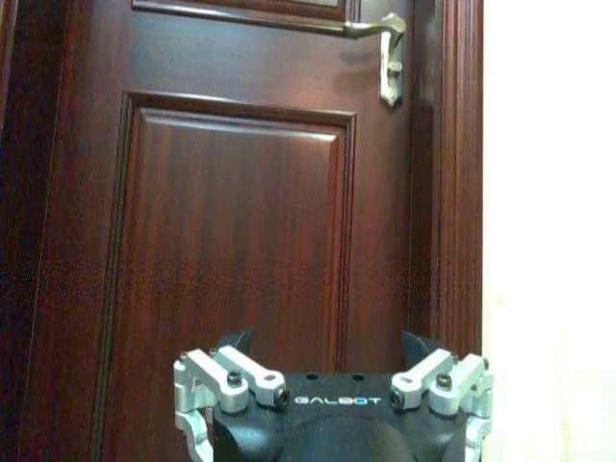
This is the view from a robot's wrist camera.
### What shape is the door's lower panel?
It is a tall rectangle.

### please estimate depth for the door panel @ (230, 240)
(in centimeters) No need to be exact. Just the number.
59

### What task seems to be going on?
opening a door

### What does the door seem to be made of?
dark reddish-brown wood

